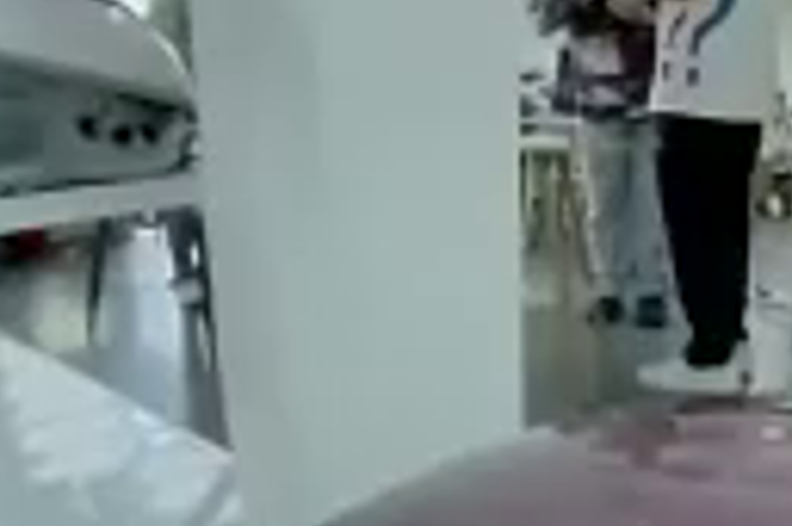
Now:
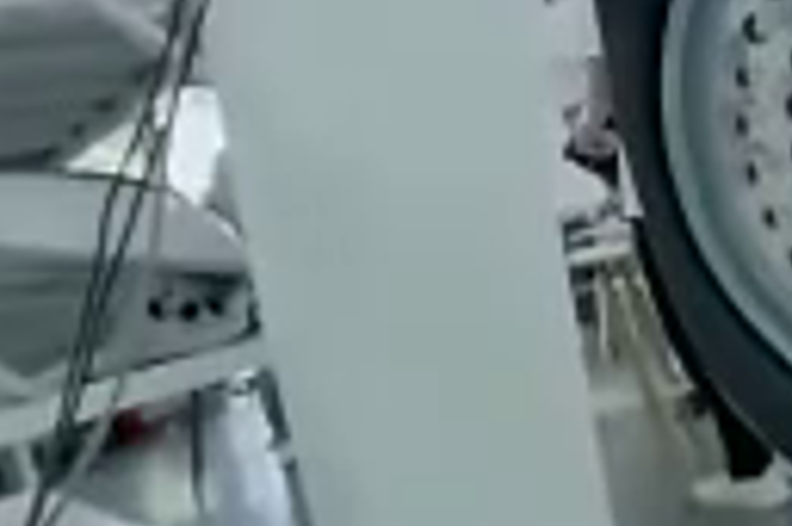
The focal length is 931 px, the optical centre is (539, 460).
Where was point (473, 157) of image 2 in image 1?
[443, 16]
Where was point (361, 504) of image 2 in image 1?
[280, 362]
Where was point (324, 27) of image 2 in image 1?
out of view
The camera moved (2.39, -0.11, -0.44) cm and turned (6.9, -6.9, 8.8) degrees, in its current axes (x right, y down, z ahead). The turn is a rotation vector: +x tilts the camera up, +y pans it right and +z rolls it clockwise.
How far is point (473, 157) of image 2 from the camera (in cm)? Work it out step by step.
Match in image 1: (443, 16)
Lens distortion: too large to triangulate
Depth by eye ≈ 88.6 cm
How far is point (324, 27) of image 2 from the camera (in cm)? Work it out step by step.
Match in image 1: out of view, so can't triangulate
Depth by eye ≈ 79.5 cm
